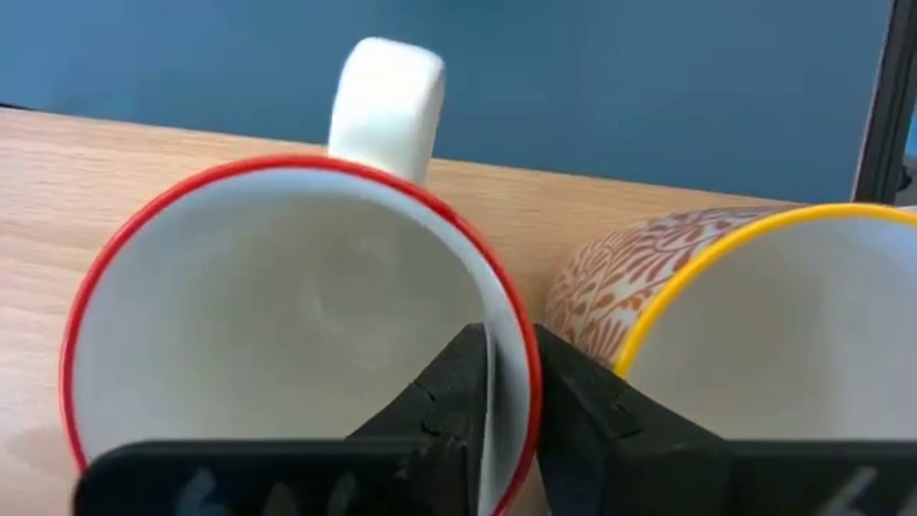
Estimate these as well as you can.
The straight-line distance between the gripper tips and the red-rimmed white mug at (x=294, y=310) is 3 in.
